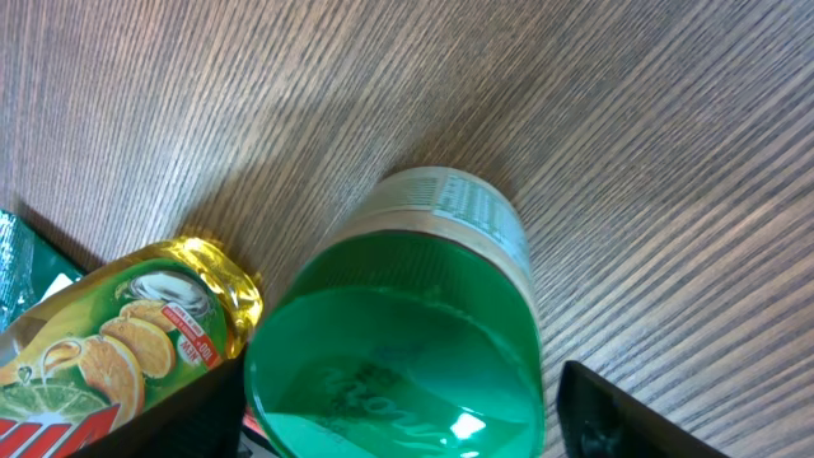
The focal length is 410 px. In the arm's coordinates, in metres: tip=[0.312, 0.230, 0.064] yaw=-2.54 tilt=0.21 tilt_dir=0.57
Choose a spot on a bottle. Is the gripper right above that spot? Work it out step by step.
Bottle: at (145, 325)
Going straight down, the gripper lands at: (401, 379)
Offset right in the image ≈ -0.097 m
Offset up in the image ≈ -0.019 m, ignoring height (the point only appears above the landing spot because of the viewpoint)
Image right, in the arm's axes = (cos(yaw), sin(yaw)) = (cos(-2.54), sin(-2.54)) = (-0.824, -0.566)
Image up, in the arm's axes = (-sin(yaw), cos(yaw)) = (0.566, -0.824)
Move = offset right × image right + offset up × image up = -0.097 × (-0.824, -0.566) + (-0.019) × (0.566, -0.824) = (0.069, 0.071) m
New position = tip + move = (0.312, 0.230) + (0.069, 0.071) = (0.381, 0.301) m
Length of the move = √(0.069² + 0.071²) = 0.099 m
Lined up (within 0.02 m)? 0.099 ≥ 0.02, so no
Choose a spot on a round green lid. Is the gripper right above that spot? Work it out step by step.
Round green lid: at (394, 355)
Going straight down, the gripper lands at: (401, 379)
Offset right in the image ≈ 0.002 m
Offset up in the image ≈ 0.018 m
Image right, in the arm's axes = (cos(yaw), sin(yaw)) = (cos(-2.54), sin(-2.54)) = (-0.824, -0.566)
Image up, in the arm's axes = (-sin(yaw), cos(yaw)) = (0.566, -0.824)
Move = offset right × image right + offset up × image up = 0.002 × (-0.824, -0.566) + 0.018 × (0.566, -0.824) = (0.009, -0.016) m
New position = tip + move = (0.312, 0.230) + (0.009, -0.016) = (0.321, 0.214) m
Length of the move = √(0.009² + (-0.016)²) = 0.018 m
Lined up (within 0.02 m)? 0.018 < 0.02, so yes
